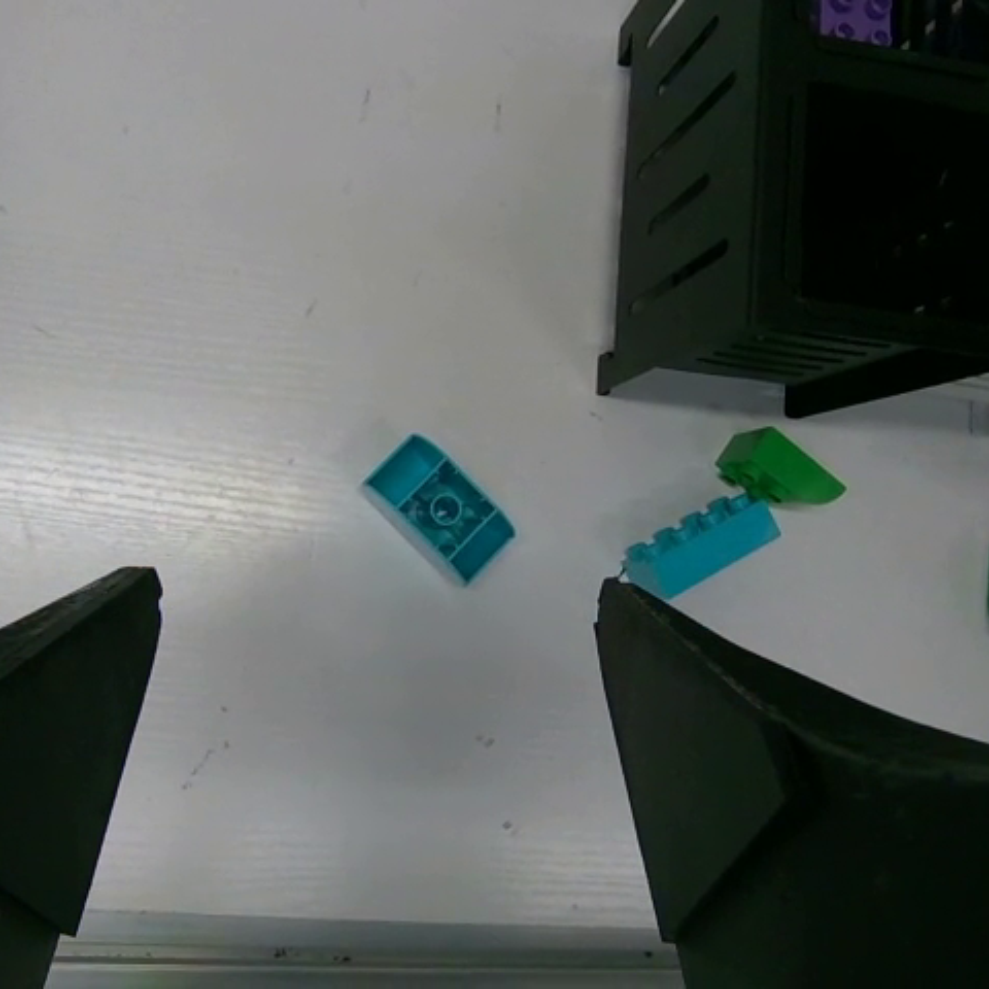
If you extend the line from the green wedge through the teal-blue brick at x=439, y=507 beyond the teal-blue brick at x=439, y=507, does it keep heading right or left horizontally?
(1) right (2) left
2

If this photo were rotated a quarter turn clockwise, which part would the green wedge end up in, top or bottom?
(1) top (2) bottom
2

A list of the two items meant to run from right to left was accidentally written left to right. Which item heads that mistaken list, the longer teal brick at x=701, y=547 or the teal-blue brick at x=439, y=507?
(1) the teal-blue brick (2) the longer teal brick
1

